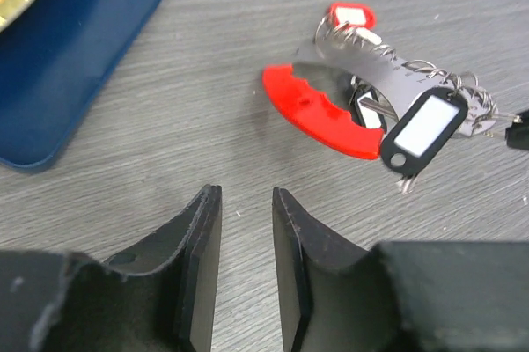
**Question:** Drawing a vertical line through the black tag at (418, 136), how many of the red handle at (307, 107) and the black tag at (418, 136) lie strictly to its left in the picture: one or none?
[a] none
[b] one
**Answer:** b

**Question:** If a visual-servo error is the black tag at (418, 136)'s pixel position minus the red handle's, does the x part of that error point right or left?
[a] right
[b] left
**Answer:** a

